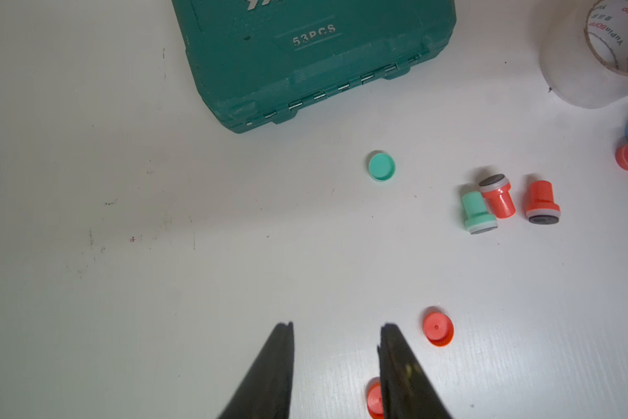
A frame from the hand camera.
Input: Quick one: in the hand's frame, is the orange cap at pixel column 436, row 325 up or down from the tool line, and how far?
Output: The gripper's vertical error to the orange cap at pixel column 436, row 325, expressed in its own frame, is 13.6 cm down.
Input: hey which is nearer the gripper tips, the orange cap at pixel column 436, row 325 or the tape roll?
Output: Between the orange cap at pixel column 436, row 325 and the tape roll, the end effector is closest to the orange cap.
